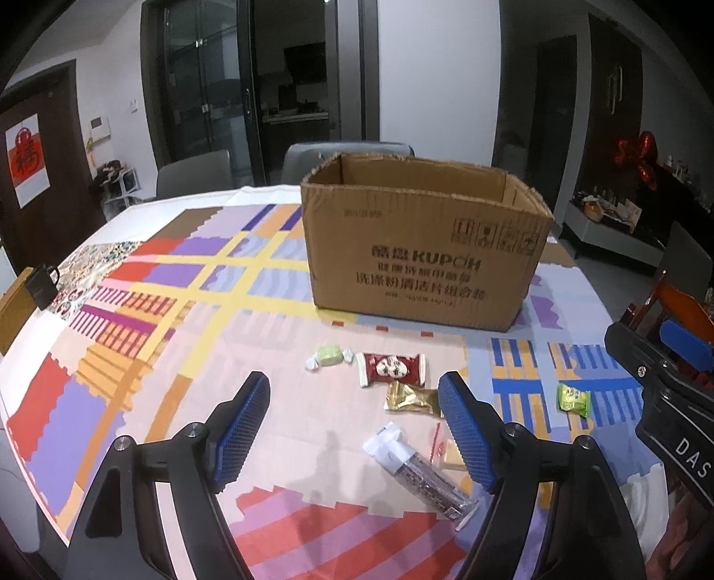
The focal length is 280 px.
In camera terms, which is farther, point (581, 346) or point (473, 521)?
point (581, 346)

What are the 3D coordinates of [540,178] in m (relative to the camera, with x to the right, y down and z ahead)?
(2.113, -1.410, 2.341)

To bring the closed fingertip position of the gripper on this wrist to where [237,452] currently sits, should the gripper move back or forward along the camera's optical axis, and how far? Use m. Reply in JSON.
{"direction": "back", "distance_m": 0.056}

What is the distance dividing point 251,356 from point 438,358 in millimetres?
196

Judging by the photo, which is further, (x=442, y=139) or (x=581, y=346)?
(x=442, y=139)

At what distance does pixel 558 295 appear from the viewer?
1.092 feet

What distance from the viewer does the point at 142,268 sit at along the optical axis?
0.422 meters

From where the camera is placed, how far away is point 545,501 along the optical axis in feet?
0.469

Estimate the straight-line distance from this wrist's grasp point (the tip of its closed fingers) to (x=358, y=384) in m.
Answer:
0.127

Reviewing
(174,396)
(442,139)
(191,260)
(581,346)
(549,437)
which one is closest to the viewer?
(549,437)

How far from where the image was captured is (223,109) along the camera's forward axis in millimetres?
1240

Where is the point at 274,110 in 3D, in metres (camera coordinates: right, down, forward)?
(-1.095, -2.650, 2.990)

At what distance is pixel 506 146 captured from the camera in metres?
2.558

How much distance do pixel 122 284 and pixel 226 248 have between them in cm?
23.4

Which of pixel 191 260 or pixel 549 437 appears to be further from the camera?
pixel 191 260

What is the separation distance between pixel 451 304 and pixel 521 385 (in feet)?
0.381

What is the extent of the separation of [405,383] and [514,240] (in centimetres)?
16.1

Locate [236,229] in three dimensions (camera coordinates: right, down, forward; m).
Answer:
(-0.236, -0.150, 0.506)

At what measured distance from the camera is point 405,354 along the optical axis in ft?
0.901

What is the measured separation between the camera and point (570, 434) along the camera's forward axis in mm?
184

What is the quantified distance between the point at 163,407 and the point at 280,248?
30.2 cm

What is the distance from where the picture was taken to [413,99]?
3.378 ft

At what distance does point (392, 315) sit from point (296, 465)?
0.186 meters

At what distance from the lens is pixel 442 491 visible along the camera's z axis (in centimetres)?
15.7

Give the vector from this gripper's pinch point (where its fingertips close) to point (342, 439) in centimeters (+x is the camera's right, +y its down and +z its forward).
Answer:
(-0.9, 7.9, 7.9)

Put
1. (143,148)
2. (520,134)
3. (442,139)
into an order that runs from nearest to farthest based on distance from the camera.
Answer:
1. (442,139)
2. (143,148)
3. (520,134)

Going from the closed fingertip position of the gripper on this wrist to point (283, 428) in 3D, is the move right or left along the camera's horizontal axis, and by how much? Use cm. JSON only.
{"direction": "left", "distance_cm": 6.1}
